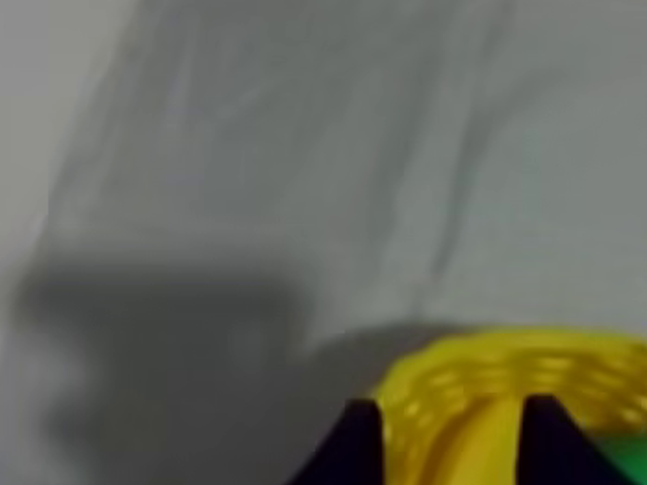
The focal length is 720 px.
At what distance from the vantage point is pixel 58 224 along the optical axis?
434 millimetres

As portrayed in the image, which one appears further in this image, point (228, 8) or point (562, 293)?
point (228, 8)

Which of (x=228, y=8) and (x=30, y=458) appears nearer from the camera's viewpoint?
(x=30, y=458)

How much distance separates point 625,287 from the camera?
361mm

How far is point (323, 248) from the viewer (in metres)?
0.40

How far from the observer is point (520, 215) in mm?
386

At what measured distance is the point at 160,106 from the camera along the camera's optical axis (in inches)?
17.52

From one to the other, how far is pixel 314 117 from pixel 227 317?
12.8cm

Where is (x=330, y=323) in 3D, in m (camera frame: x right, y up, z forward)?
(0.004, -0.043, 0.386)

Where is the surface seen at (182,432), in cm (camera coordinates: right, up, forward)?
(-7.9, -10.4, 38.2)

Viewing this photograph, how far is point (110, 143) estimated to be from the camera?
44.4cm

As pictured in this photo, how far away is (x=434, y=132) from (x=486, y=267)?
0.284 feet

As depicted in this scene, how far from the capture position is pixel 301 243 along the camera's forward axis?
1.319ft

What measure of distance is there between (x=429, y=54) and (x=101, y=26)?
228 millimetres

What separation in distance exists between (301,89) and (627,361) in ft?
0.84

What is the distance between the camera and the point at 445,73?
16.59 inches

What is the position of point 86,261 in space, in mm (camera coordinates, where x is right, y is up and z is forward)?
(-146, -13, 422)

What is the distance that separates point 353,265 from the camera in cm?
39.4

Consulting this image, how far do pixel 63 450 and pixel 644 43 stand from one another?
0.43 m

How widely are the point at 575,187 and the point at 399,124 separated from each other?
0.356 feet
